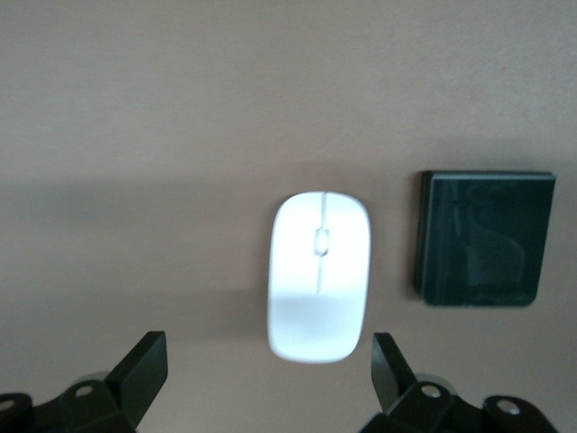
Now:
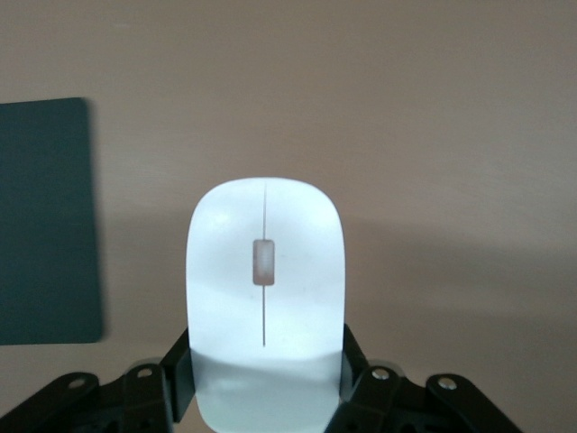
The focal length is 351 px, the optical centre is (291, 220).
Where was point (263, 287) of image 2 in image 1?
moved
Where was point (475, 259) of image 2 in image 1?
[209, 65]
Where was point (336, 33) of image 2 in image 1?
out of view
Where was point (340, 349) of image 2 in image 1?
moved
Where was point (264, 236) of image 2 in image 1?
moved
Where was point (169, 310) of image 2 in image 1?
out of view
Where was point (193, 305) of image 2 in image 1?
moved
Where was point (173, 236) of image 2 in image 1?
out of view
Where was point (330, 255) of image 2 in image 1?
moved
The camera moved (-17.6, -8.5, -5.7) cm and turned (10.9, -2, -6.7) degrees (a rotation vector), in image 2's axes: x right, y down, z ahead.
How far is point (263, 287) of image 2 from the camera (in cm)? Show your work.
Same point in image 1: it moved, so can't triangulate
Depth by eye ≈ 11.8 cm
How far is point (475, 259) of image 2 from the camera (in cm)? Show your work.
Same point in image 1: (209, 65)
Lens distortion: small
With the camera's turn undone = (209, 65) rotated by (-10.9, 2, 6.7) degrees = (240, 133)
Disparity in x = 240 - 475 = -235 px
Pixels from centre = 240 - 291 = -51 px
Depth = (focal length × move right - pixels from centre × move ahead) / disparity = (351 × (-17.6) - (-51) × (-5.7)) / (-235) = (-6177.6 - 290.7) / (-235) = -6468.3 / (-235) = 27.5 cm
